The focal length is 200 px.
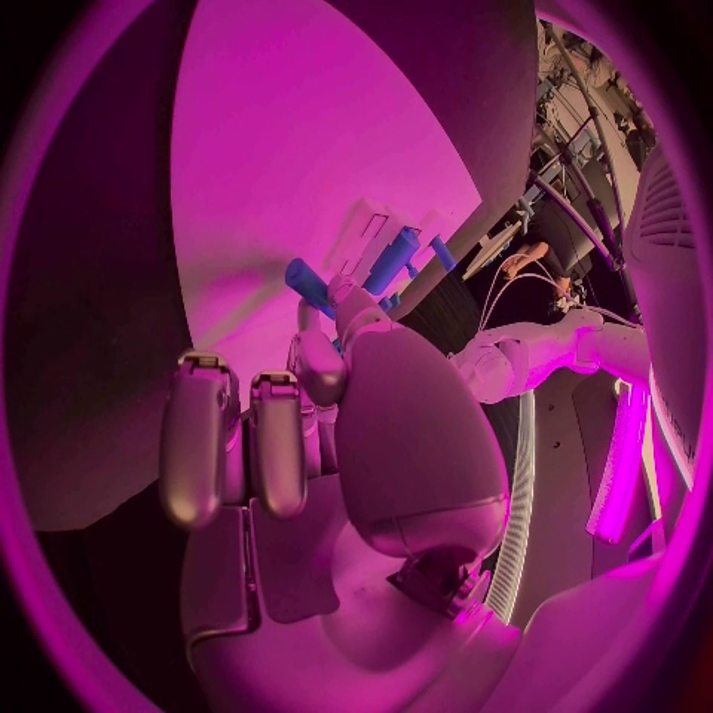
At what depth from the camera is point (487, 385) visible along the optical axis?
0.931 feet

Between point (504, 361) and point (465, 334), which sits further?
point (465, 334)

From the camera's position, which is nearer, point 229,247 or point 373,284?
point 229,247

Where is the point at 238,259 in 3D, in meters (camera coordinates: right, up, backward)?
(-0.062, 0.042, -0.094)

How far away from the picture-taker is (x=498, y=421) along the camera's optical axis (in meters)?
1.800

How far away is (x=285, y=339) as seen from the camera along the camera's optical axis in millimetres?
221

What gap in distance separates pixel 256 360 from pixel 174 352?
0.102 meters

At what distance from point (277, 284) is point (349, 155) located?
0.280 ft

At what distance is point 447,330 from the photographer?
173.8 cm

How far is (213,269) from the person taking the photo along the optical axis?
87 mm

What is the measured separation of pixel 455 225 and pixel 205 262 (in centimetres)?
33.6

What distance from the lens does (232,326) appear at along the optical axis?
13.5 centimetres

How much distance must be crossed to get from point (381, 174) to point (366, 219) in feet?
0.088

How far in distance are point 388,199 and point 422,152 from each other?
0.040 meters

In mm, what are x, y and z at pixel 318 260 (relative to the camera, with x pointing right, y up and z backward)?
(-25, 58, -145)

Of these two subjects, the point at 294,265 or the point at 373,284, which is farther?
the point at 373,284

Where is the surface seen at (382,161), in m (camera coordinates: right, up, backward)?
(0.019, 0.097, -0.101)

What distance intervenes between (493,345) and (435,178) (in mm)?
262

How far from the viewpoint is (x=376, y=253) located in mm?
161

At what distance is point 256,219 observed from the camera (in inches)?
3.29

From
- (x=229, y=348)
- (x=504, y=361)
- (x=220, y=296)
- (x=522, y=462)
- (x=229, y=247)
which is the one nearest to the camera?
(x=229, y=247)

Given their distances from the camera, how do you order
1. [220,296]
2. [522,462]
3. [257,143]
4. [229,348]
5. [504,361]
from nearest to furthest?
[257,143] → [220,296] → [229,348] → [504,361] → [522,462]

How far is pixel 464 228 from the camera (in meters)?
0.326
